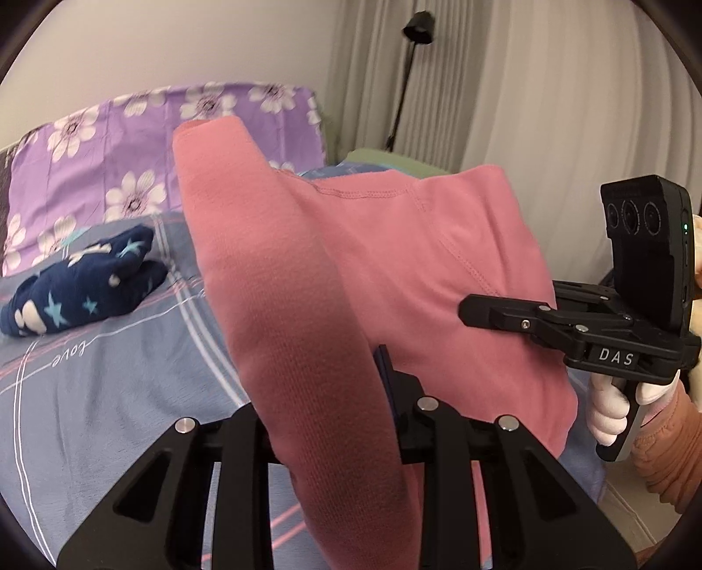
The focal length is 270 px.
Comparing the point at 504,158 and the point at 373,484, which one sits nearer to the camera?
the point at 373,484

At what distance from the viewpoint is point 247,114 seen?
91.2 cm

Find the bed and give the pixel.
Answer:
(88, 395)

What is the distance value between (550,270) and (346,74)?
4.851 ft

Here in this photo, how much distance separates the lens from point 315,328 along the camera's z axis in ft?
0.203

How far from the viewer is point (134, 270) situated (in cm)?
30.2

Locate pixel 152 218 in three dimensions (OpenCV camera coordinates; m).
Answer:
(-0.498, -0.170, 0.535)

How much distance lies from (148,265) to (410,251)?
17.15 inches

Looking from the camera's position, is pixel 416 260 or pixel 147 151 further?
pixel 147 151

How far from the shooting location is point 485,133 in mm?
889

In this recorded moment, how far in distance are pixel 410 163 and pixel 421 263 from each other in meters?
1.016

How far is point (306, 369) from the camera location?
2.33 inches

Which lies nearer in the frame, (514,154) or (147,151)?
(147,151)

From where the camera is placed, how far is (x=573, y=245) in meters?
0.789

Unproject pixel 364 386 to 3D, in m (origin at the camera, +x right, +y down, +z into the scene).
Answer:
(0.004, 0.025, 0.064)

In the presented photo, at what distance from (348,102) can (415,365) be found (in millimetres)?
1589

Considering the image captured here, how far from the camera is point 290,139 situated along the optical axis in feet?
3.469

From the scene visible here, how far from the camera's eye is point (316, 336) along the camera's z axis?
6.1 cm
